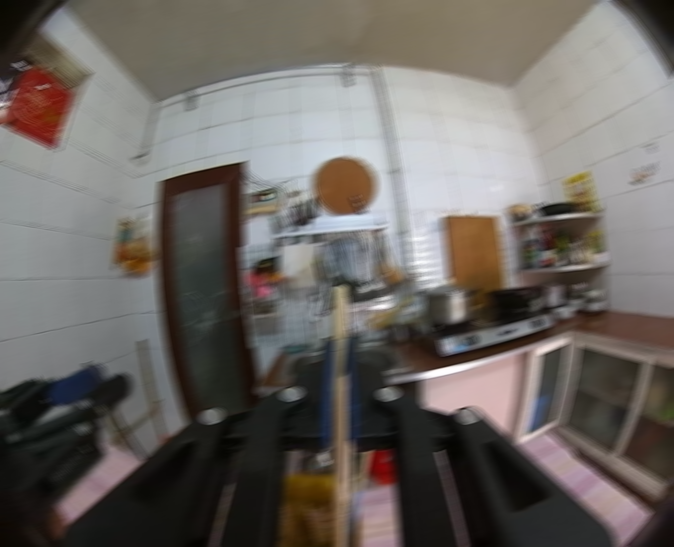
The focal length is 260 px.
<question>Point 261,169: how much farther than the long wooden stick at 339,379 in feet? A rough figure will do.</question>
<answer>4 feet</answer>
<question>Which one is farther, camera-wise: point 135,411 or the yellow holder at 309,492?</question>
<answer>point 135,411</answer>
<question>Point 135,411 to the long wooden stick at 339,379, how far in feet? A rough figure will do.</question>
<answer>6 feet</answer>
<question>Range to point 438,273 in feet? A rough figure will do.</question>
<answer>5 feet</answer>
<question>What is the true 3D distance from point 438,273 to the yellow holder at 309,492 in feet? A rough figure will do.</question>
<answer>5 feet</answer>
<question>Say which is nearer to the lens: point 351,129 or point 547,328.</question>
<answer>point 547,328</answer>
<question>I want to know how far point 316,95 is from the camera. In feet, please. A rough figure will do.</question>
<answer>5 feet</answer>
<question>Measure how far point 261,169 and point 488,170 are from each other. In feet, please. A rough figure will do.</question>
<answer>5 feet</answer>
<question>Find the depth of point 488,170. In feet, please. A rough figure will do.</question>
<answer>5 feet</answer>
